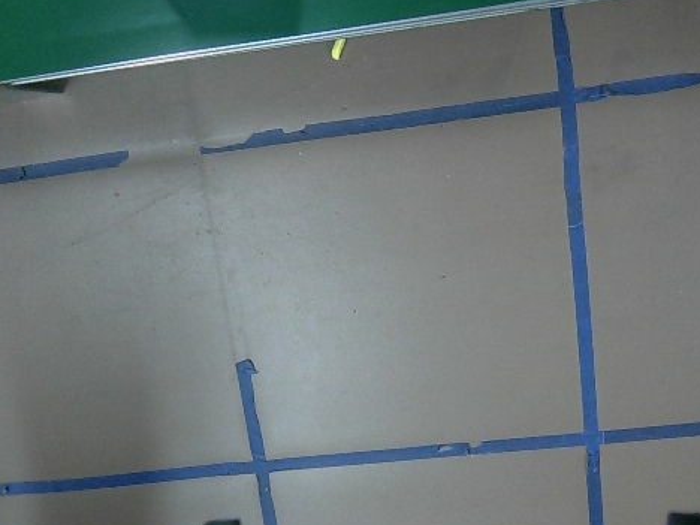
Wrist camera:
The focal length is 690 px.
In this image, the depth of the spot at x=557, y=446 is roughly 49.2 centimeters.
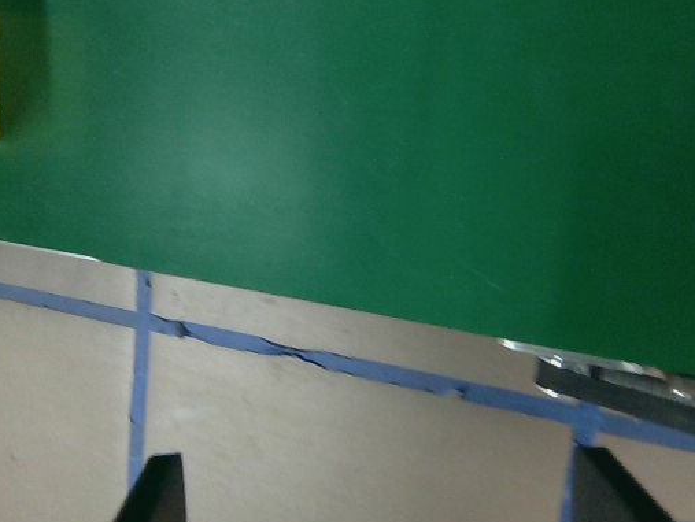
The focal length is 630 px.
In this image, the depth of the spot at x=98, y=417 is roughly 38.6 centimeters.
